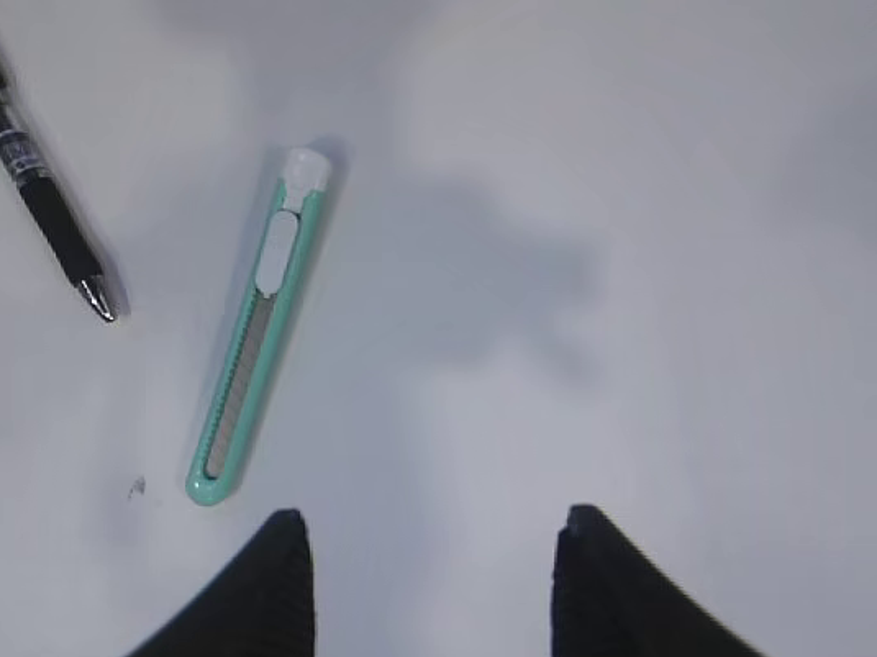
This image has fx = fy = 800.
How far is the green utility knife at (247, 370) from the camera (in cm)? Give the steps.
True size ≈ 12.6 cm
Edge pixels: (206, 504), (315, 153)
Size in pixels = √((315 − 206)² + (504 − 153)²) = 368 px
Distance from the camera = focal length × true size ÷ size in pixels = 800 × 12.6 ÷ 368 = 27.4 cm
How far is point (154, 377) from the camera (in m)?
0.289
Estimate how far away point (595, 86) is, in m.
0.273
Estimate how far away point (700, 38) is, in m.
0.270
